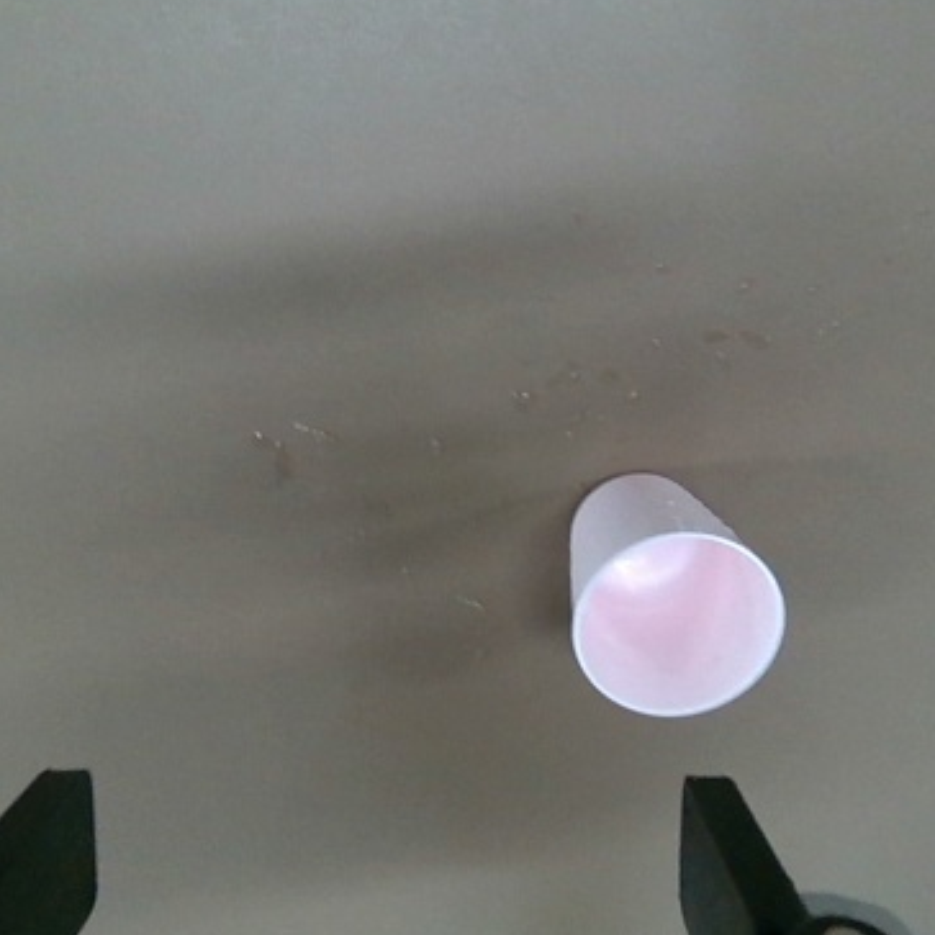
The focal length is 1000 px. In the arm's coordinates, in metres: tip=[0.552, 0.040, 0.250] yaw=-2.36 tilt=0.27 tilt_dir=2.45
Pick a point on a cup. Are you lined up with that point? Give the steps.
Cup: pixel (694, 643)
Spot straight below the gripper: (410, 353)
Gap right in the image ≈ 0.110 m
Gap up in the image ≈ -0.108 m
Image right, in the arm's axes = (cos(yaw), sin(yaw)) = (cos(-2.36), sin(-2.36)) = (-0.710, -0.704)
Image up, in the arm's axes = (-sin(yaw), cos(yaw)) = (0.704, -0.710)
Move = gap right × image right + gap up × image up = 0.110 × (-0.710, -0.704) + (-0.108) × (0.704, -0.710) = (-0.154, -0.001) m
New position = tip + move = (0.552, 0.040) + (-0.154, -0.001) = (0.398, 0.039) m
Distance to move = √((-0.154)² + (-0.001)²) = 0.154 m
Lined up (within 0.02 m)? 0.154 ≥ 0.02, so no
